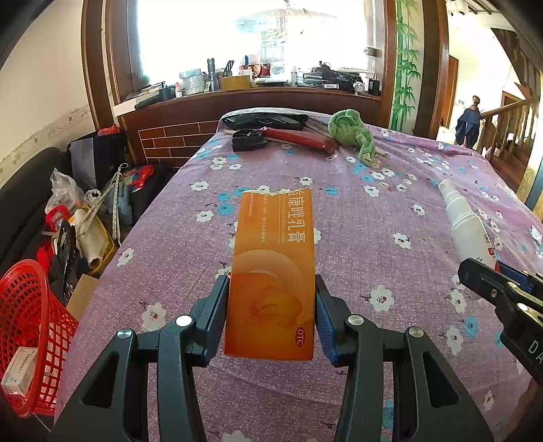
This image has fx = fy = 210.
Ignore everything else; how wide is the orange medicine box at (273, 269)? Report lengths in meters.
0.045 meters
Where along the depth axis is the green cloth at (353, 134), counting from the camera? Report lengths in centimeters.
35.7 centimeters
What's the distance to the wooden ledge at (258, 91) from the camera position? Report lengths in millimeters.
617 millimeters
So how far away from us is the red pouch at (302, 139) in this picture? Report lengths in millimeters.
359 millimeters
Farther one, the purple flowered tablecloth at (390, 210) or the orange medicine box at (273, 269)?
The purple flowered tablecloth
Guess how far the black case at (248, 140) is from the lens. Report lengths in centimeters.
36.4 centimeters
